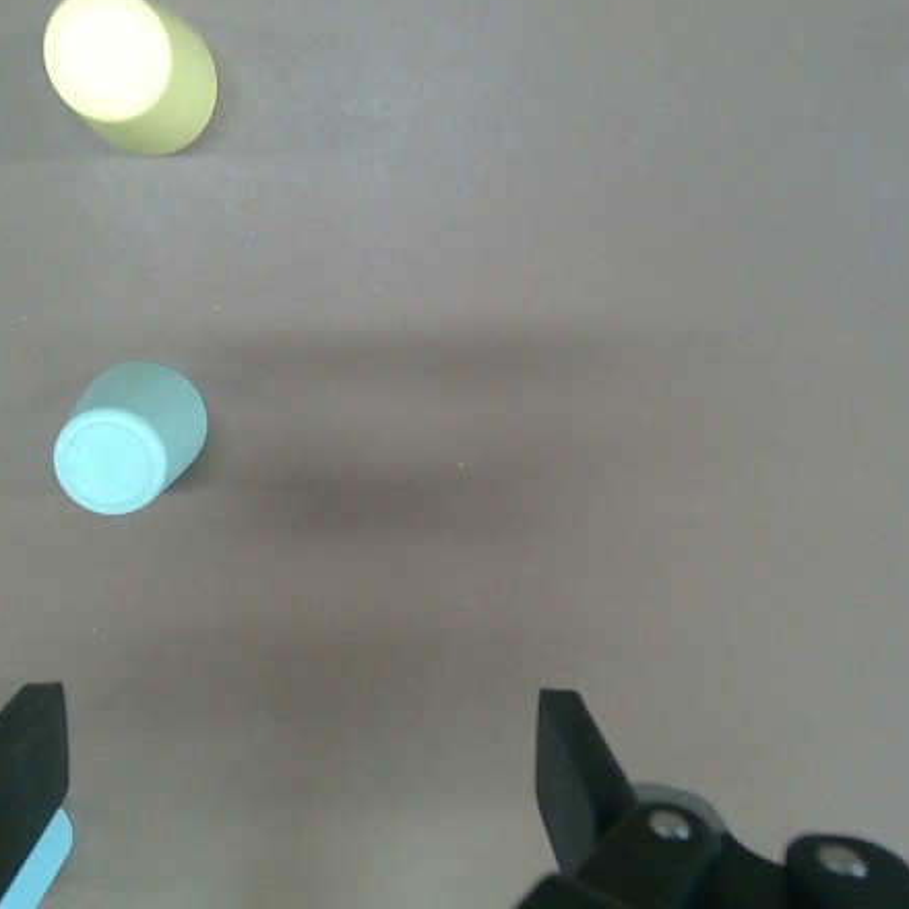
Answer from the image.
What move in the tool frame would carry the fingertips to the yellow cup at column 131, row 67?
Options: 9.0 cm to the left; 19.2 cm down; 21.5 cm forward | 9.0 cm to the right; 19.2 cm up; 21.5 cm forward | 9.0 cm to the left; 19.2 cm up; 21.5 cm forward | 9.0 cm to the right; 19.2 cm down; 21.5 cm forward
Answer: 9.0 cm to the left; 19.2 cm up; 21.5 cm forward
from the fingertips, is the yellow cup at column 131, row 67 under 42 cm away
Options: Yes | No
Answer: Yes
